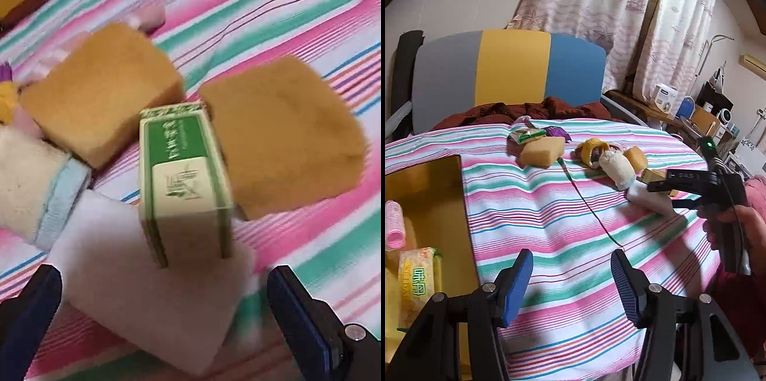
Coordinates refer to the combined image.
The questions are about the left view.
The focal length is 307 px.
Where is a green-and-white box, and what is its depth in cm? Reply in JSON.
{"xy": [185, 180], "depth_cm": 10.5}
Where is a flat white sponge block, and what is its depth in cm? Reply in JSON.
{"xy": [150, 299], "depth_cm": 12.0}
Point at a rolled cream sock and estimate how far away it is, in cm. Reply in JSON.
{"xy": [16, 184], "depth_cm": 14.3}
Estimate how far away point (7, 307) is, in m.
0.081
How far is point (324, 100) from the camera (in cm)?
11.3
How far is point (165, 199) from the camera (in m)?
0.100
